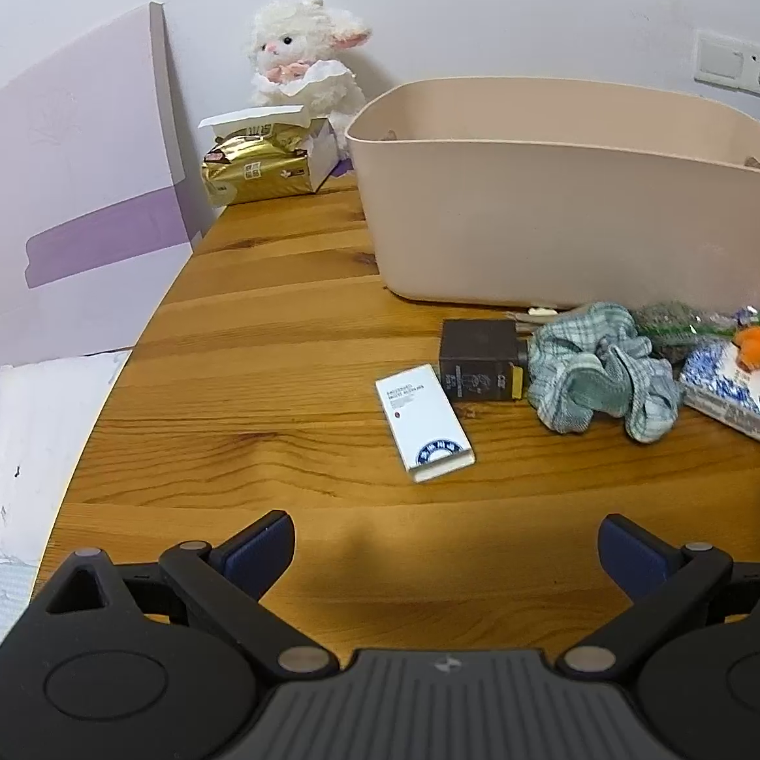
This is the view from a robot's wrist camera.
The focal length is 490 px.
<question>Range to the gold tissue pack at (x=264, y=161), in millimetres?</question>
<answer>457 millimetres.</answer>
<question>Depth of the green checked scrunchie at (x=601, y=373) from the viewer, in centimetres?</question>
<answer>21.2 centimetres.</answer>
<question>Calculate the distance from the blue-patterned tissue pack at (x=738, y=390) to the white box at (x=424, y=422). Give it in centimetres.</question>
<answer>16.8 centimetres.</answer>
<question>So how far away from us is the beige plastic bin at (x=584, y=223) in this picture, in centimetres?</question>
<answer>24.7 centimetres.</answer>
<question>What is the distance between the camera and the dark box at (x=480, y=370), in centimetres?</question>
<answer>24.6 centimetres.</answer>
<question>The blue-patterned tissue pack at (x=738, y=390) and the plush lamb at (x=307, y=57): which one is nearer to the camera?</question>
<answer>The blue-patterned tissue pack.</answer>
